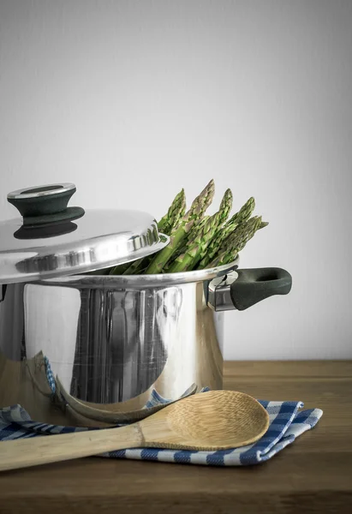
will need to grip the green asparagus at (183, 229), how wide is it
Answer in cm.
I'd estimate 1.2 cm.
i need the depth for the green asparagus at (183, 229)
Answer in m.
Its depth is about 0.902 m.
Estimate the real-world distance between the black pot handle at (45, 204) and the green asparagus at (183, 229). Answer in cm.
Best guess: 13.9 cm.
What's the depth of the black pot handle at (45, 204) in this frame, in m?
Somewhere near 0.826 m.
